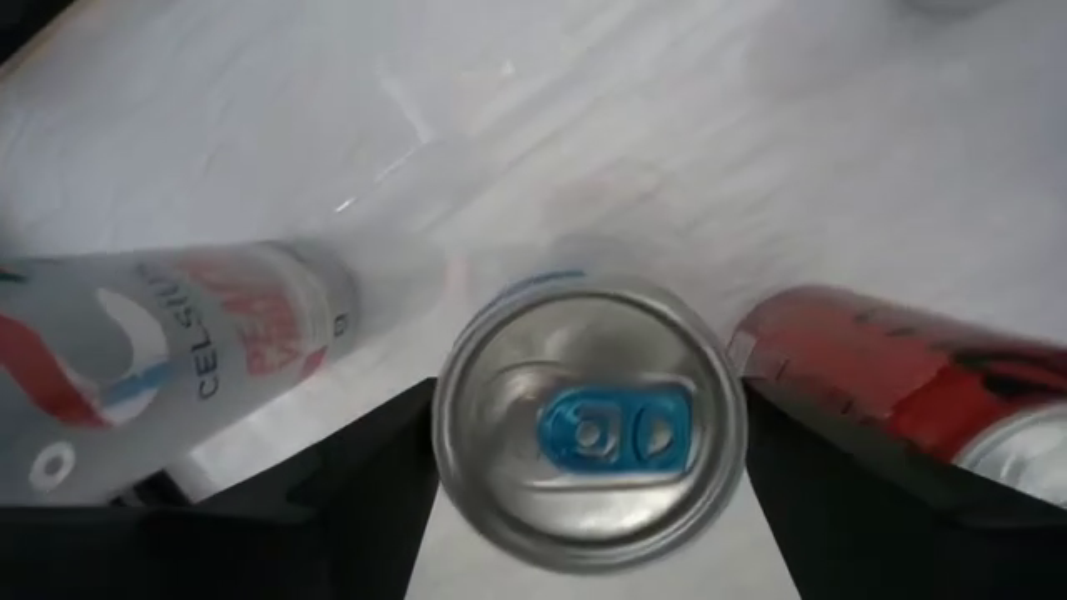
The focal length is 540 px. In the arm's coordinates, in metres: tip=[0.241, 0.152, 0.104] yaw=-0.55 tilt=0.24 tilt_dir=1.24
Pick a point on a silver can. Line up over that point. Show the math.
Silver can: pixel (591, 432)
Where the gripper would land: (588, 398)
Error right in the picture: about -0.001 m
Error up in the picture: about 0.001 m
Picture right, in the arm's axes = (cos(yaw), sin(yaw)) = (cos(-0.55), sin(-0.55)) = (0.853, -0.523)
Picture up, in the arm's axes = (-sin(yaw), cos(yaw)) = (0.523, 0.853)
Move = error right * picture right + error up * picture up = -0.001 * (0.853, -0.523) + 0.001 * (0.523, 0.853) = (0.000, 0.001) m
New position = tip + move = (0.241, 0.152) + (0.000, 0.001) = (0.241, 0.153) m
Length of the move = sqrt(0.000^2 + 0.001^2) = 0.001 m
Lined up before the move (within 0.02 m)? 0.001 < 0.02, so yes
